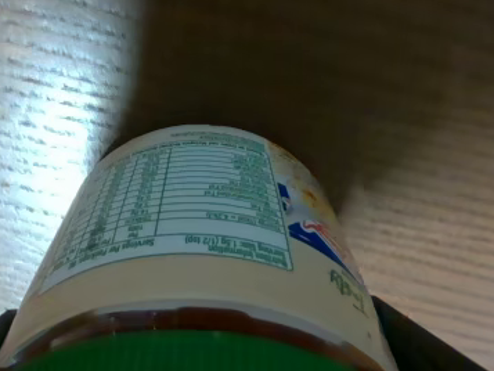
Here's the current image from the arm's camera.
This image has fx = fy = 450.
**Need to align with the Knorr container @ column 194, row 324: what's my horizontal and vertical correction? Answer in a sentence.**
The move is 2 millimetres to the right and 30 millimetres up.

